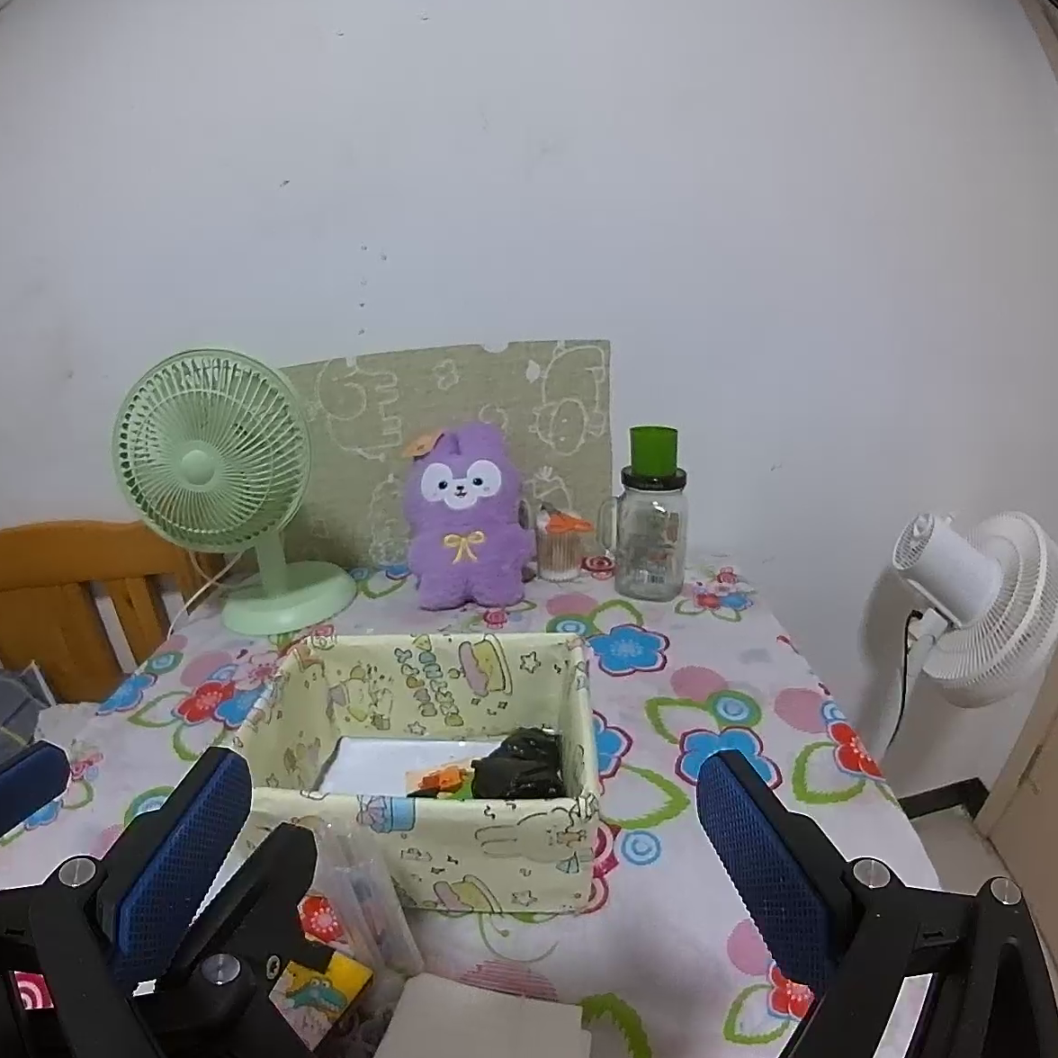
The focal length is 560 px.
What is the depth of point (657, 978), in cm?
22.5
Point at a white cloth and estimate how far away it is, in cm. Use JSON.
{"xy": [464, 1051], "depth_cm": 17.3}
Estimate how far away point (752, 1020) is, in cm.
18.8
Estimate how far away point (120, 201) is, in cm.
52.4
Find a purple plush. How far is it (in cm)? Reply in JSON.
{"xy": [469, 543], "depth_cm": 59.5}
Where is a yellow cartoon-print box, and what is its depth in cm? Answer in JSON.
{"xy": [454, 856], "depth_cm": 24.9}
